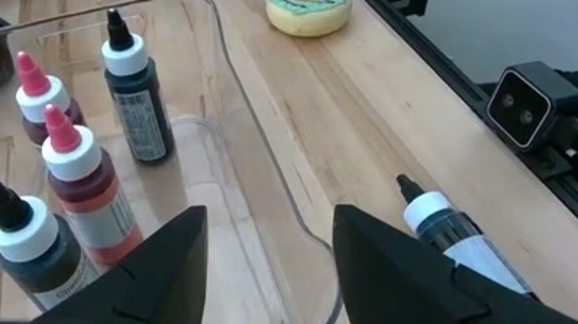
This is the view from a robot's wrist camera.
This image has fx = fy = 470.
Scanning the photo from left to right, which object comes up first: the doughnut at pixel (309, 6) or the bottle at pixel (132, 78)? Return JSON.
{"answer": "the bottle"}
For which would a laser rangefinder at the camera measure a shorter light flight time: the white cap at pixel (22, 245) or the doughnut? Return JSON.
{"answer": "the white cap"}
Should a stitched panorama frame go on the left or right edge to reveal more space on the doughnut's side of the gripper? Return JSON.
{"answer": "right"}
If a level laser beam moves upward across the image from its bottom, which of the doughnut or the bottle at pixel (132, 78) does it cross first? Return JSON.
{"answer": "the bottle"}
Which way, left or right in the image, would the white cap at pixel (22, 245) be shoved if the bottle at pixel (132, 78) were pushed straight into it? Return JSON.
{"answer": "left"}
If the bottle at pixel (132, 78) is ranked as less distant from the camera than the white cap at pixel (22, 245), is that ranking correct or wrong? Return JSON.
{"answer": "wrong"}
